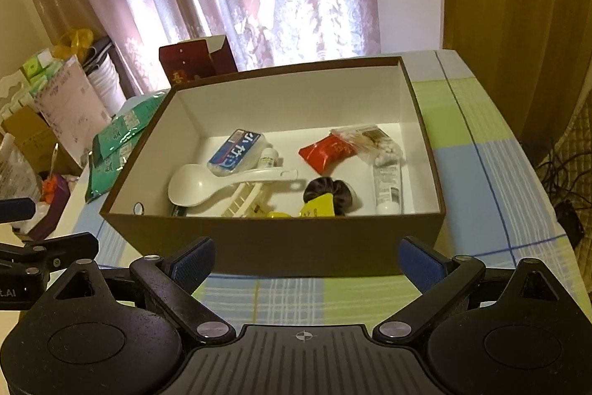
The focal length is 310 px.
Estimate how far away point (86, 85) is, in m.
1.136
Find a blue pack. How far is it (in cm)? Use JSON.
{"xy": [236, 152], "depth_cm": 43.6}
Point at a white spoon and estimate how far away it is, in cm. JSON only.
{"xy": [205, 187], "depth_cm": 42.3}
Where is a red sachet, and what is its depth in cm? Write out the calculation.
Location: (329, 152)
Endpoints: (309, 164), (343, 140)
Size in pixels = √((343 − 309)² + (164 − 140)²) = 42 px
True size ≈ 5.8 cm
Distance = focal length × true size / size in pixels = 310 × 5.8 / 42 = 42.8 cm
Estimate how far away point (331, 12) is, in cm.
134.1
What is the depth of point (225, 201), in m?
0.418
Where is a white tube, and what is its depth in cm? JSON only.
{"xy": [386, 183], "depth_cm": 36.4}
